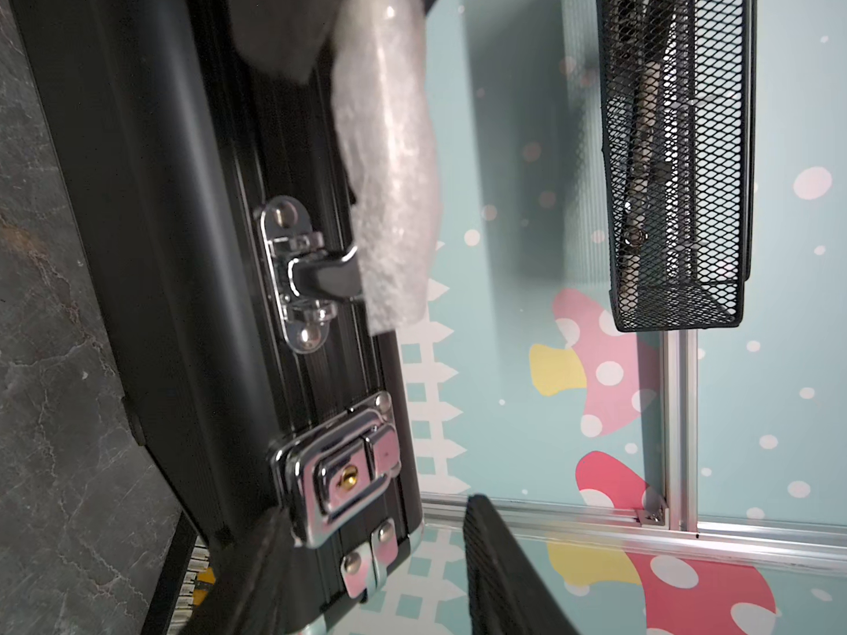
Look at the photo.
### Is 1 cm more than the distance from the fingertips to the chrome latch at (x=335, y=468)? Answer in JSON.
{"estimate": false}

